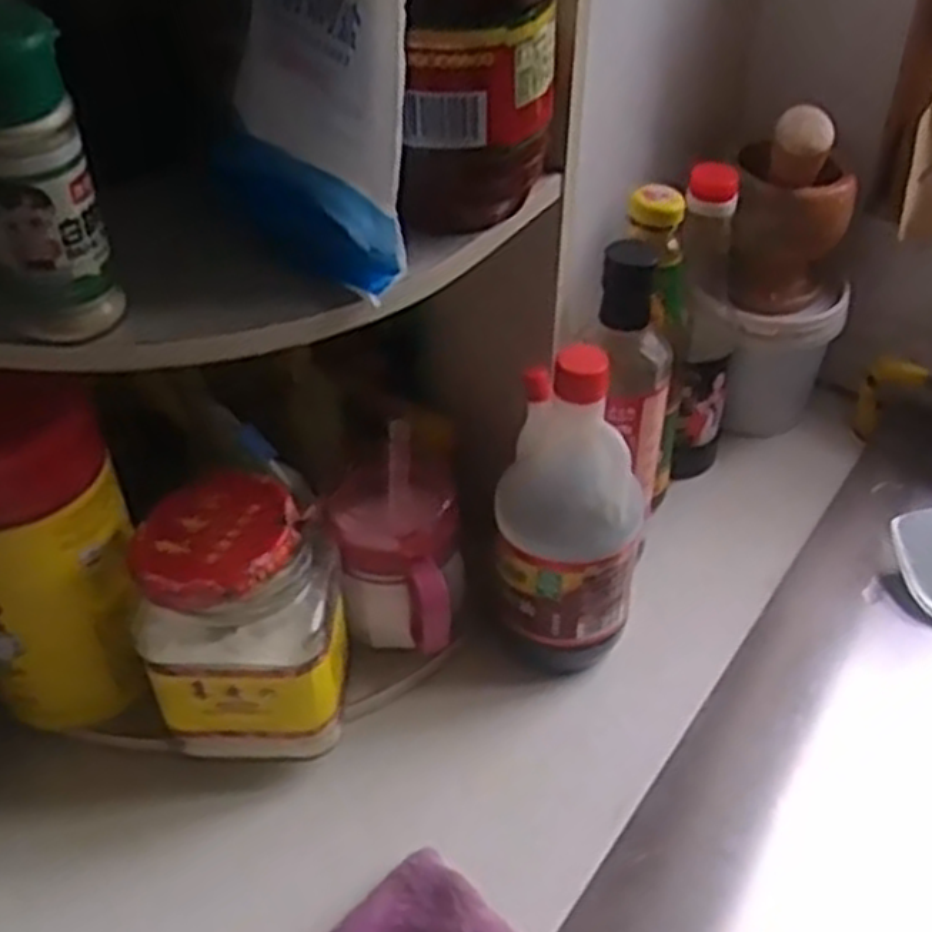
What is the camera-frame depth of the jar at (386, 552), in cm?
65.9
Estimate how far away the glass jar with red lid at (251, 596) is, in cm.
59.0
